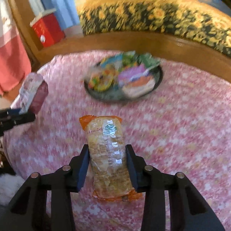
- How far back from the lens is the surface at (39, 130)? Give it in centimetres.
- about 19.1 centimetres
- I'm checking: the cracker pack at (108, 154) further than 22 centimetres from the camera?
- no
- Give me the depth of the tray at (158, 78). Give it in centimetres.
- about 19.7 centimetres
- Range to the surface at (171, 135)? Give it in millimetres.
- about 141 millimetres
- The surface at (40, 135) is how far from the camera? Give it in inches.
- about 7.2 inches
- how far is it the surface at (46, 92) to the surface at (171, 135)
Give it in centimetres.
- about 21.1 centimetres
